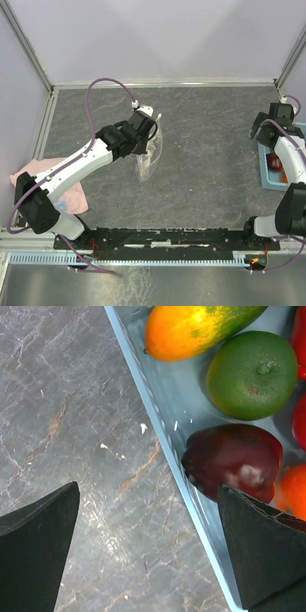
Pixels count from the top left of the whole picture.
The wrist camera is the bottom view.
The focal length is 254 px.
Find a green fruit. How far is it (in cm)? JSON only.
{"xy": [253, 373], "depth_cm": 20.3}
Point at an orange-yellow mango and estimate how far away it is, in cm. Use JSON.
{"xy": [199, 323], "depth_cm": 19.5}
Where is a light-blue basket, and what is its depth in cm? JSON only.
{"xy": [163, 391], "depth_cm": 26.2}
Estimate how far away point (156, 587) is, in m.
0.302
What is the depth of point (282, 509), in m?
0.236
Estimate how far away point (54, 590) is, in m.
0.112
